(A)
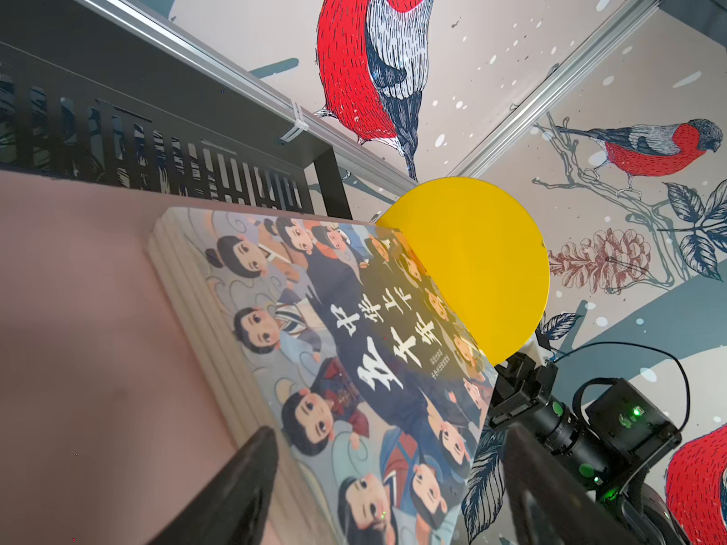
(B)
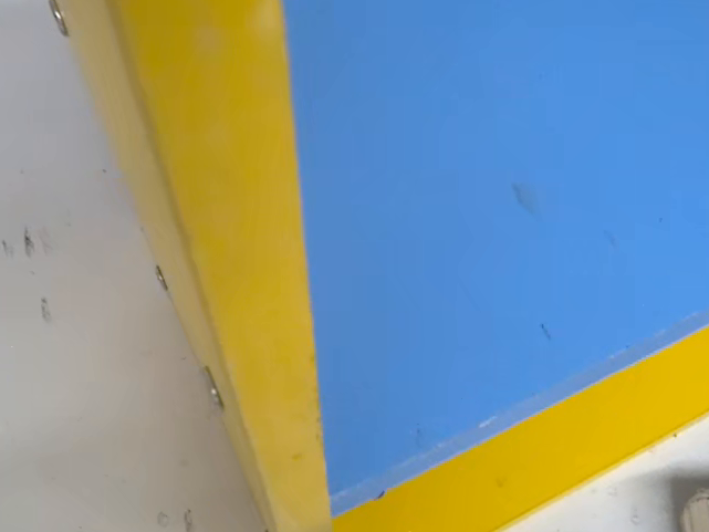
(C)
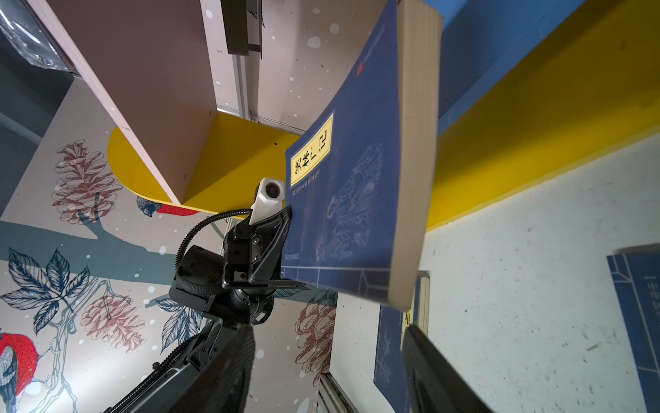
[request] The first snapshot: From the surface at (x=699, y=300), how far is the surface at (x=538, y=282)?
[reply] 41.9 cm.
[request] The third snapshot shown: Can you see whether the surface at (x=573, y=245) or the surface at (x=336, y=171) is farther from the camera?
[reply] The surface at (x=573, y=245).
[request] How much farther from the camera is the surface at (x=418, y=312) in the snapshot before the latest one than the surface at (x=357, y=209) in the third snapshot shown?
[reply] 7.5 cm.
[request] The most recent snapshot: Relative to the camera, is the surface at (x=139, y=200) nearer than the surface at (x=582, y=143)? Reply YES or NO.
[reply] NO.
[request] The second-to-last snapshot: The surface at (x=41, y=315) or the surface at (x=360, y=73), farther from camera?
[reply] The surface at (x=41, y=315).
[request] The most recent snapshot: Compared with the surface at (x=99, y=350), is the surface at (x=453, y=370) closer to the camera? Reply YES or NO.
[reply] YES.
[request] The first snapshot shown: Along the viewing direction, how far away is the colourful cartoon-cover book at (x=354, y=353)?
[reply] 16.0 cm.
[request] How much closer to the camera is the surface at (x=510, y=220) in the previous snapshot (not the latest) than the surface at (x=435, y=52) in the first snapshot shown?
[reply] 23.4 cm.
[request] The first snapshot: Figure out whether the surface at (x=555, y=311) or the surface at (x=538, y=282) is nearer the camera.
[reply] The surface at (x=538, y=282).
